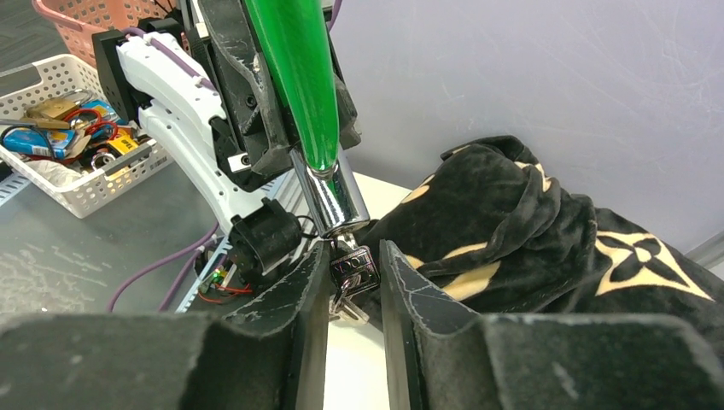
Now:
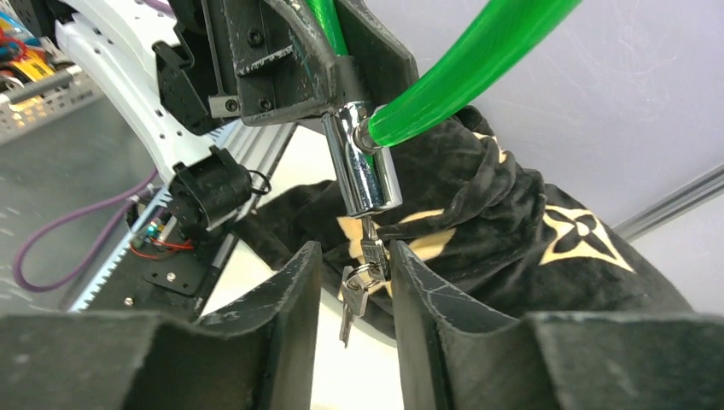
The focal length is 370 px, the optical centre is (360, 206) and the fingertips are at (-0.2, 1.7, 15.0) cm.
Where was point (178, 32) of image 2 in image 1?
[224, 107]
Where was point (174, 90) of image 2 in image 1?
[227, 156]
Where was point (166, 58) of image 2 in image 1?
[219, 130]
